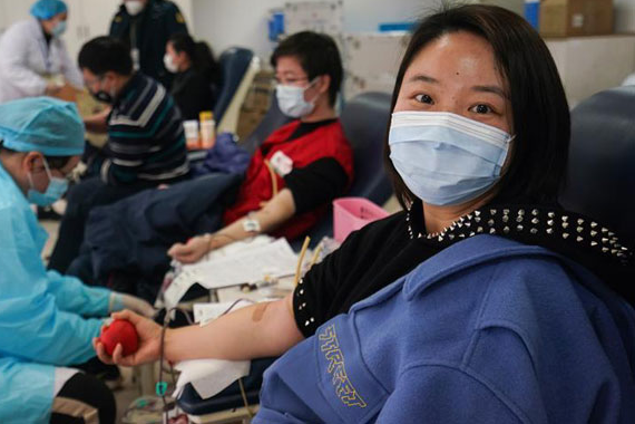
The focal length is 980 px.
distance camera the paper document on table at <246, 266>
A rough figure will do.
The range from the camera to the paper document on table at <246, 266> is 2.1 m.
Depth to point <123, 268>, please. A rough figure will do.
The distance from the camera to point <123, 268> is 2.5 m.
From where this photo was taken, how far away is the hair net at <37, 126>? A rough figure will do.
The z-distance from the camera to the hair net at <37, 126> is 2.1 m.
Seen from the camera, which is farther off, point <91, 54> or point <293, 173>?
Of the pair point <91, 54> and point <293, 173>, the one farther out is point <91, 54>.
